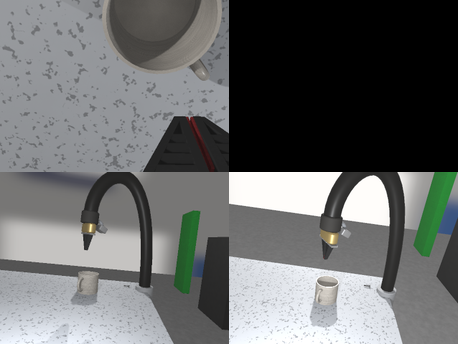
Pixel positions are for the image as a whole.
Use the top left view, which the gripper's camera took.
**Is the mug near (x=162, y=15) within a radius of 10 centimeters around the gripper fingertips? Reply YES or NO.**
NO

